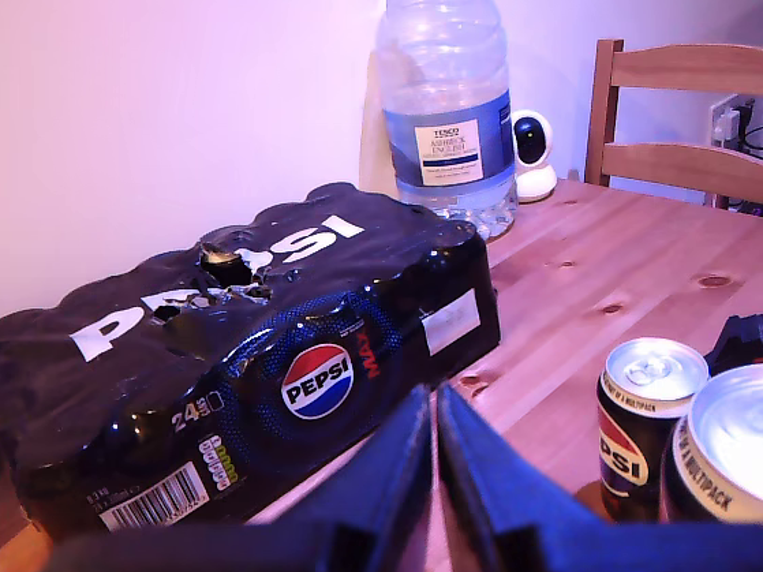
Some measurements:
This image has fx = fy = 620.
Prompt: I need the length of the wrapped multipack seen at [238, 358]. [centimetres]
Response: 37.2 cm or so.

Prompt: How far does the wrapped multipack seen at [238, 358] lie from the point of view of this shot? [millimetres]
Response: I'd estimate 427 mm.

